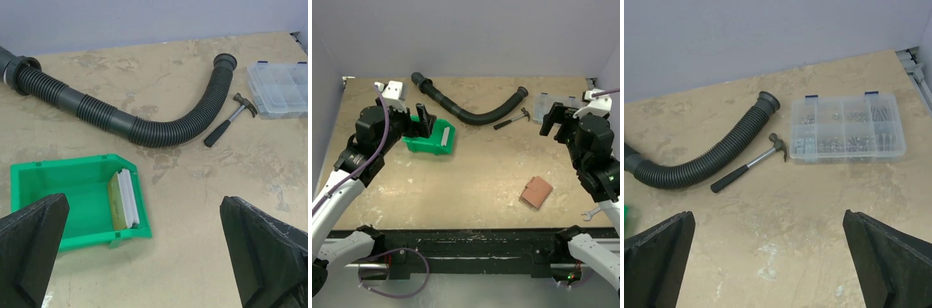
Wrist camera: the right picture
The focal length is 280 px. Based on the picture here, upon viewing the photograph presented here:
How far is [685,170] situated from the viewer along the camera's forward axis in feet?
1.711

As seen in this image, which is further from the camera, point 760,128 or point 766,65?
point 766,65

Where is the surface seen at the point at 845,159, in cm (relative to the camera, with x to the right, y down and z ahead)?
(12.2, 1.0, 50.9)

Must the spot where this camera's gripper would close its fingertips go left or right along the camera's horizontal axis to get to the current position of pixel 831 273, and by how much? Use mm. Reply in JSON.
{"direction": "right", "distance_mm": 86}

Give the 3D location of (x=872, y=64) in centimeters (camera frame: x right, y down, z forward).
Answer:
(21.7, -20.7, 64.9)

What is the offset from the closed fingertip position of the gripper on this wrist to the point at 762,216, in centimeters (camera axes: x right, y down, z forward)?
(-2.4, 8.2, 34.6)

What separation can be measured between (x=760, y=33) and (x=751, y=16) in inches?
1.72

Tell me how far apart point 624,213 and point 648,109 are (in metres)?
0.281

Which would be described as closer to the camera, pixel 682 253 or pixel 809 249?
pixel 682 253

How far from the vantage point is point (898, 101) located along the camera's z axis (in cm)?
58.4

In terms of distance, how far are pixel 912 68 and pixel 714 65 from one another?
45.7 cm

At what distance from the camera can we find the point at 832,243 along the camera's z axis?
45.3 centimetres

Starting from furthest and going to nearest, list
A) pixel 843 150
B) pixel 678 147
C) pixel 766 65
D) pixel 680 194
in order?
1. pixel 766 65
2. pixel 678 147
3. pixel 680 194
4. pixel 843 150

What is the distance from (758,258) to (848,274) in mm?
144

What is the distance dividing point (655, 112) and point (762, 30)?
0.317m

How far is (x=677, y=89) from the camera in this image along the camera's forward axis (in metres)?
0.691

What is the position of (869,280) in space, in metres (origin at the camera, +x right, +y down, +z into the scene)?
(0.038, 0.052, 0.114)

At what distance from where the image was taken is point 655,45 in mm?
583

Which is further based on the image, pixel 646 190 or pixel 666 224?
pixel 646 190

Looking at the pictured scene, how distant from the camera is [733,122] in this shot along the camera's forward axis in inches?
24.23

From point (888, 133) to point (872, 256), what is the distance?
0.426 m

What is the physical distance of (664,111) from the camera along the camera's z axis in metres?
0.665

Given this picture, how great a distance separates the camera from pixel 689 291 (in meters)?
0.443

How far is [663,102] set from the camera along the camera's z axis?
0.682 metres

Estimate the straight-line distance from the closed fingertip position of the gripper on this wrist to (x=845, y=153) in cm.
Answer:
36.6

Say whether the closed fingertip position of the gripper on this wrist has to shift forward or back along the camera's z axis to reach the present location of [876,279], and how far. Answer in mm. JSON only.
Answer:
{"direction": "back", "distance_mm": 41}

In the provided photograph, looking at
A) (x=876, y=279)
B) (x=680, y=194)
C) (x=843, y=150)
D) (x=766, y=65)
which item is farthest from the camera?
(x=766, y=65)
